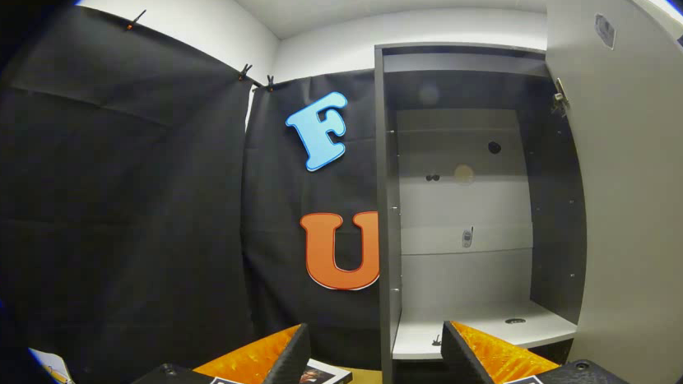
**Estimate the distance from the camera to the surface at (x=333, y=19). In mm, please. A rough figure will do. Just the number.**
1702

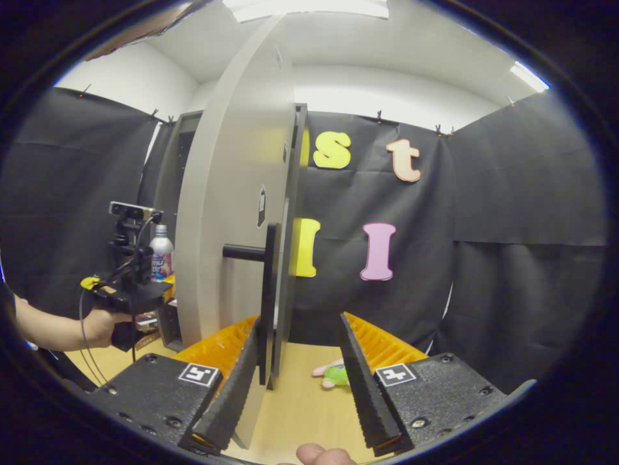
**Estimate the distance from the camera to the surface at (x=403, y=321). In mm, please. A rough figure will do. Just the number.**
861

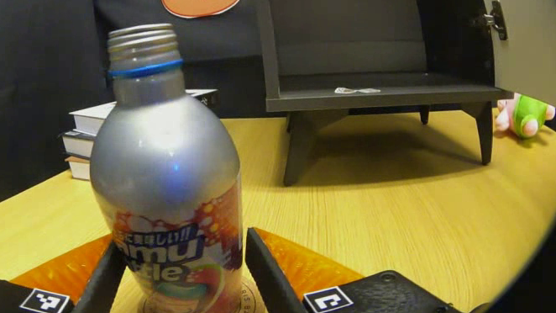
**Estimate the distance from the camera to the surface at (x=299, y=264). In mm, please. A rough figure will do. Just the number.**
125

